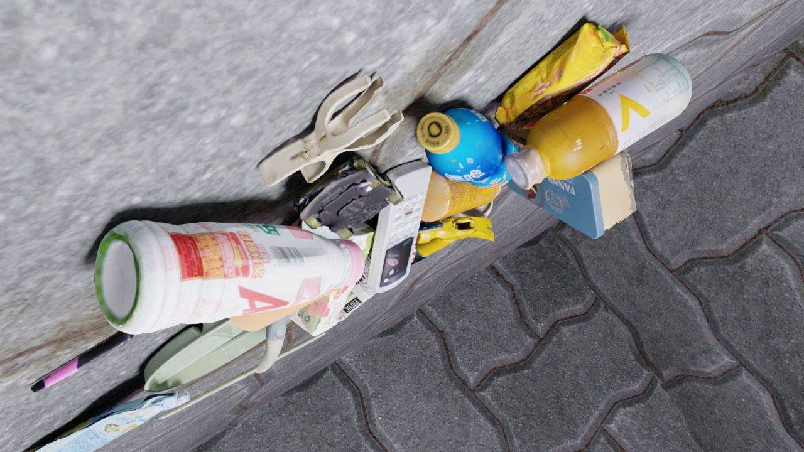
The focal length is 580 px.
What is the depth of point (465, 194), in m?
0.651
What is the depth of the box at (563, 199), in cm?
63.7
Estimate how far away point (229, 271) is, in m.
0.376
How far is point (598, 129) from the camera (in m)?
0.513
